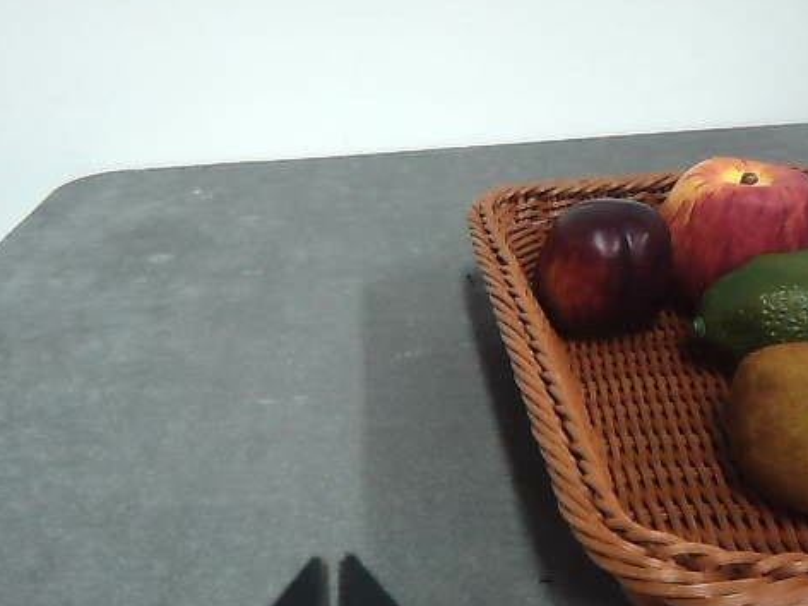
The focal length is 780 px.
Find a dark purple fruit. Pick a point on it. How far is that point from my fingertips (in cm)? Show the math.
Where the fingertips would meet: pixel (341, 579), depth ≈ 12.3 cm
Dark purple fruit: pixel (605, 264), depth ≈ 35.2 cm
Forward = object depth - fingertip depth = 35.2 - 12.3 = 22.9 cm
Right of the fingertips ≈ 12.1 cm
Down from the fingertips ≈ -8.8 cm
Total distance = √(forward² + right² + down²) = √(22.9² + 12.1² + (-8.8)²) = 27.4 cm
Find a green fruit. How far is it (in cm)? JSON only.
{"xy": [793, 297], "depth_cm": 31.2}
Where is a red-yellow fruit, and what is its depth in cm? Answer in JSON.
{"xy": [742, 221], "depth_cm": 34.8}
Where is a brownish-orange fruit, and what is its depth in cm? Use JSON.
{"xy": [802, 427], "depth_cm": 25.3}
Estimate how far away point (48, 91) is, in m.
0.678
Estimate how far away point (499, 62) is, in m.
0.667
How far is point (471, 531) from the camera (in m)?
0.293
